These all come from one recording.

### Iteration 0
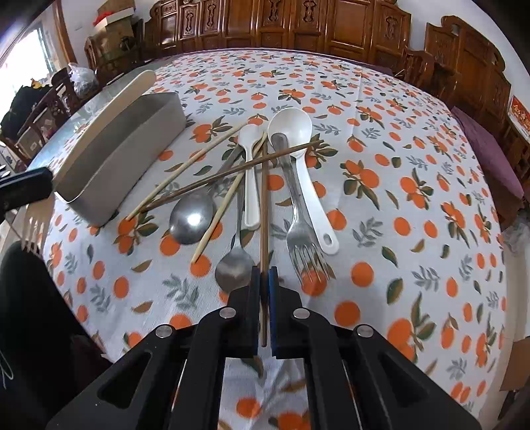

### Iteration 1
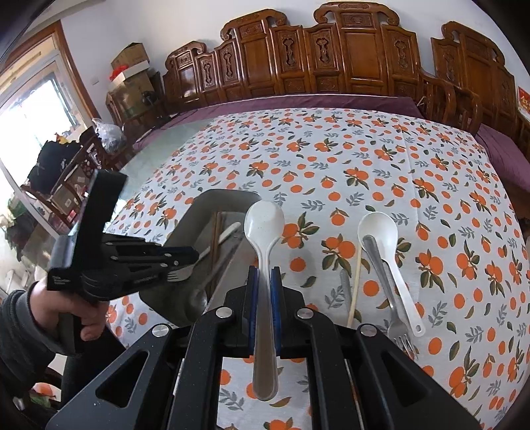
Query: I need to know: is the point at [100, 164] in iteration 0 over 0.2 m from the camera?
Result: yes
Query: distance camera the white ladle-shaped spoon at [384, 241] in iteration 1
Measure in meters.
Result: approx. 0.234 m

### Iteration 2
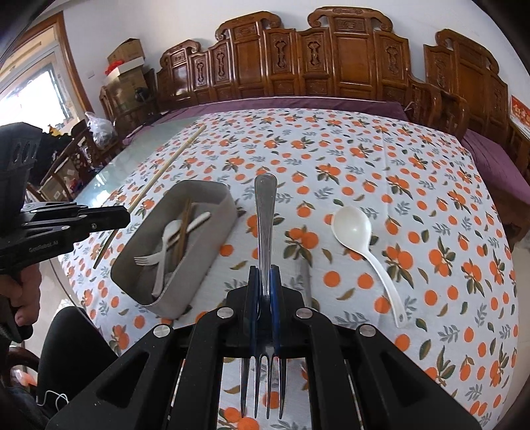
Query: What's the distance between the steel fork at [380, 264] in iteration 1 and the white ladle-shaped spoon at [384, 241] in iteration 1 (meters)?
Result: approx. 0.031 m
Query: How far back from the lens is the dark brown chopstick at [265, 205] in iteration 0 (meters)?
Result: approx. 0.184 m
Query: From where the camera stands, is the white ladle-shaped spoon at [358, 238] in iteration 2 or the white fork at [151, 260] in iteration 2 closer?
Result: the white ladle-shaped spoon
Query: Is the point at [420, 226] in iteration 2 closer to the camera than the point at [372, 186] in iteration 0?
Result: no
